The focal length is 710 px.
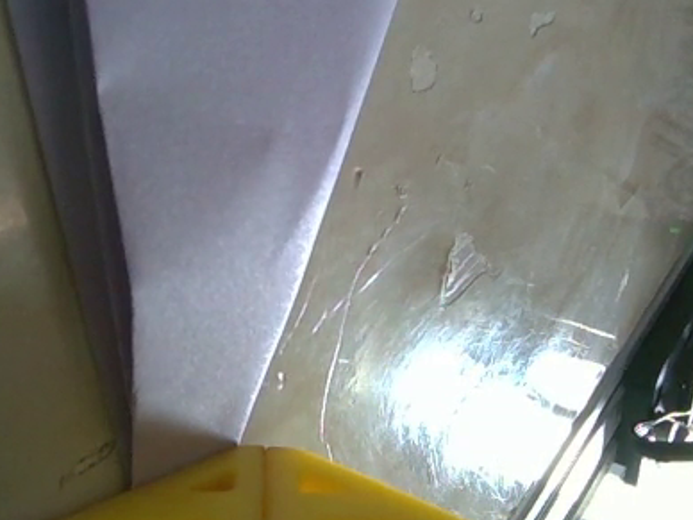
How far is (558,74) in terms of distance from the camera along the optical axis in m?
0.145

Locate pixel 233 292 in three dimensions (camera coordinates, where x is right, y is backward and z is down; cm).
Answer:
(-1.3, -7.8, 0.4)

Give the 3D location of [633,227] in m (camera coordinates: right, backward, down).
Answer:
(0.087, -0.226, -0.010)

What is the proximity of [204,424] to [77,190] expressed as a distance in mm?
34

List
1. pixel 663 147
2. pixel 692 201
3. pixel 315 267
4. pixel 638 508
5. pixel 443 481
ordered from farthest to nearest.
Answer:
pixel 638 508 → pixel 692 201 → pixel 663 147 → pixel 443 481 → pixel 315 267

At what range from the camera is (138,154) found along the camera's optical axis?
62mm

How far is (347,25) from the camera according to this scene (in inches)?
3.12

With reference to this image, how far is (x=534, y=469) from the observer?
213 millimetres

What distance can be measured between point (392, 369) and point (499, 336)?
4.4 cm

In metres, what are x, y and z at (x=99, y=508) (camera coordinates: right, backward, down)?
(-0.026, -0.073, 0.026)

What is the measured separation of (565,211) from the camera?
171 mm

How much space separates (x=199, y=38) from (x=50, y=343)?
32mm

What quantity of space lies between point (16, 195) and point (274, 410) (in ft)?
0.168

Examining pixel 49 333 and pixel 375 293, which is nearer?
pixel 49 333

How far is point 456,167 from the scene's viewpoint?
121 mm

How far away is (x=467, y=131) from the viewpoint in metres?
0.120

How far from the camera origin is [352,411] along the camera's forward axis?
11.5cm

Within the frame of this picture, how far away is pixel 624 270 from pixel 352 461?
0.144 metres

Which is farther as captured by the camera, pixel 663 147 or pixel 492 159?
pixel 663 147

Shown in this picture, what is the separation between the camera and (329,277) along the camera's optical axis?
0.099m

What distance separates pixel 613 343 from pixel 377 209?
169mm

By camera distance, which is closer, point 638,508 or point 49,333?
point 49,333

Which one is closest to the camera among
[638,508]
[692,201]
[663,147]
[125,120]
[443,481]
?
[125,120]
